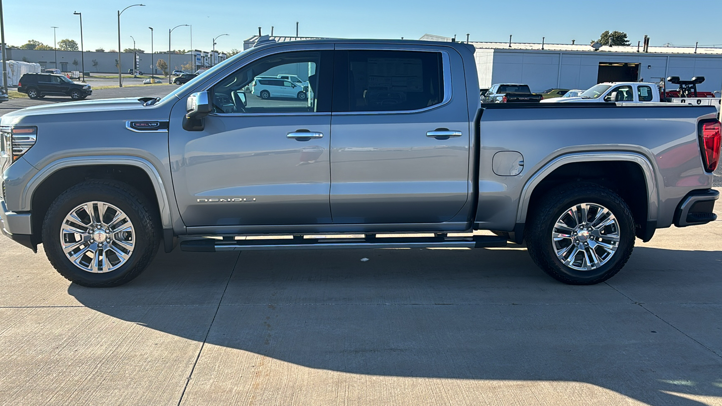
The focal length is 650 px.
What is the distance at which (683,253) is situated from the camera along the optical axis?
6.88 meters

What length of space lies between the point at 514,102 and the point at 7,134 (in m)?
4.31

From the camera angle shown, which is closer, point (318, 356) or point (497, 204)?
point (318, 356)

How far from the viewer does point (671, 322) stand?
15.9 feet

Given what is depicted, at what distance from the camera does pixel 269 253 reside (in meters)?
6.77

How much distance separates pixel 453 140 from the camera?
5375 mm

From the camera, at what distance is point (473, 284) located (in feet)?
18.8

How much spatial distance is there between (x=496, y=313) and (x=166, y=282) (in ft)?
9.37

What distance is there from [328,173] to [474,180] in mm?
1243

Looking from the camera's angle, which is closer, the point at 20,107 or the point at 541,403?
the point at 541,403

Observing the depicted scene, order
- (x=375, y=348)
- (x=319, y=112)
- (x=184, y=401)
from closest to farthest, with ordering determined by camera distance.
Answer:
(x=184, y=401), (x=375, y=348), (x=319, y=112)

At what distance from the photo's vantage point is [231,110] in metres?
5.37

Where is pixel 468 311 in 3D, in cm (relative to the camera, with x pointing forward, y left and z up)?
(502, -84, -84)

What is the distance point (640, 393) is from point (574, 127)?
243 centimetres

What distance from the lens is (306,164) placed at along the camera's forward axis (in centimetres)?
531

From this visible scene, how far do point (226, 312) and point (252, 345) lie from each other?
69cm

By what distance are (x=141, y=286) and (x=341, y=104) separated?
2.34 meters

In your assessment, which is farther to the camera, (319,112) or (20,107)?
(20,107)

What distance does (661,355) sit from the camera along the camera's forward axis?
4.26m

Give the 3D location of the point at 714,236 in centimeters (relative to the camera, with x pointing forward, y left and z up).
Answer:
(757, -413, -39)

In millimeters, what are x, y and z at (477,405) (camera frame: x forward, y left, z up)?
(3576, -642, -1120)

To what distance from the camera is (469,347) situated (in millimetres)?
4342

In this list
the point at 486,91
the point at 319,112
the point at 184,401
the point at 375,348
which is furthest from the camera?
the point at 486,91
